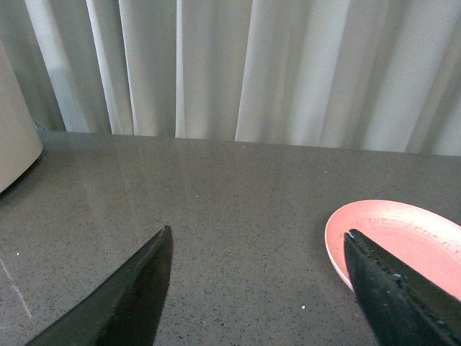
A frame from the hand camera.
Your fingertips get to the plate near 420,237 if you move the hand 28.2 cm right, 22.8 cm down and 25.3 cm forward.
